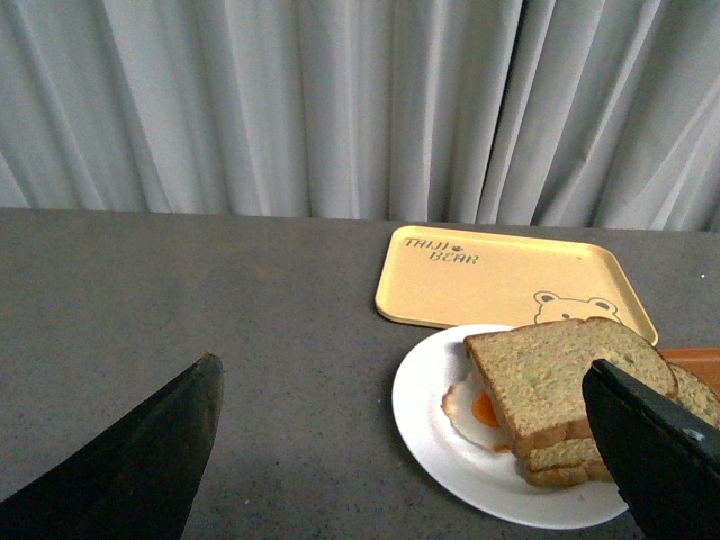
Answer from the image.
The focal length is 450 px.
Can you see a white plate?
Yes
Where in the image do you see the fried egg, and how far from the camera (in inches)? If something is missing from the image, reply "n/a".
(473, 411), 15 inches
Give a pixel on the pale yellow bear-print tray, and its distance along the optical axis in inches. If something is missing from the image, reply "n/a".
(506, 276), 23 inches
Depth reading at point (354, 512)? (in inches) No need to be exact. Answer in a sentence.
I'd estimate 13 inches.
